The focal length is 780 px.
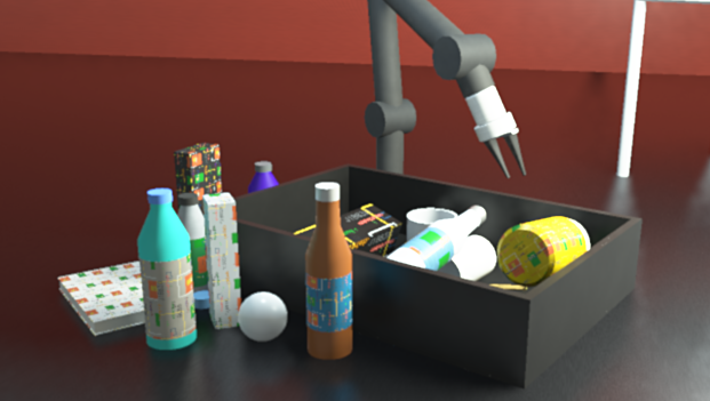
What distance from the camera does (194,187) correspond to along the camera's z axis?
142.4cm

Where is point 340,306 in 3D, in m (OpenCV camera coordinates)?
(-0.019, 0.139, 1.012)

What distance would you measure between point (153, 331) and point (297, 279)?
0.219 meters

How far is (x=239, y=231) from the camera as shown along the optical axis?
3.979ft

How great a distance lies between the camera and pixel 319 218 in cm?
99.3

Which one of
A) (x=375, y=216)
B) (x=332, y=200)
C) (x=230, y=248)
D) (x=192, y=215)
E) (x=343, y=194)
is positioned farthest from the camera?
(x=343, y=194)

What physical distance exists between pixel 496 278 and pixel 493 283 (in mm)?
27

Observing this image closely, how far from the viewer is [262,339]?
3.497ft

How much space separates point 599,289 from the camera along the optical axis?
43.73 inches

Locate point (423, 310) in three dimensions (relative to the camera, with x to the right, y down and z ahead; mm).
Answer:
(90, 145, 1020)

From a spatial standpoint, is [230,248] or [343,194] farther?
[343,194]

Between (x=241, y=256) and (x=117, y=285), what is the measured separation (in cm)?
20.0

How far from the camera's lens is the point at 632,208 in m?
1.677

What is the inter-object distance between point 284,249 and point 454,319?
0.978 feet

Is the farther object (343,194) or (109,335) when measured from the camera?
(343,194)

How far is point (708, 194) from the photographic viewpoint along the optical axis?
1778mm

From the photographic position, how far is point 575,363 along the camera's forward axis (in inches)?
39.74
